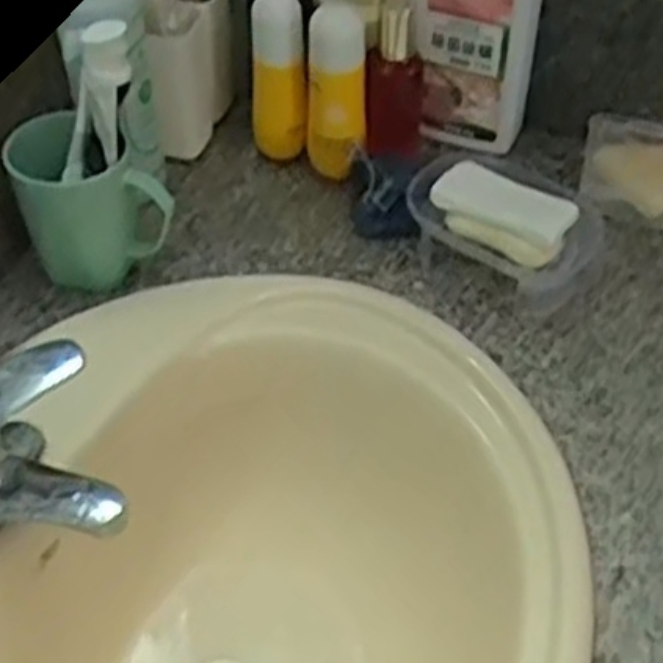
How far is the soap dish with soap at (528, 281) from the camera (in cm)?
85.3
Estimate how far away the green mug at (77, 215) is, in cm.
79.7
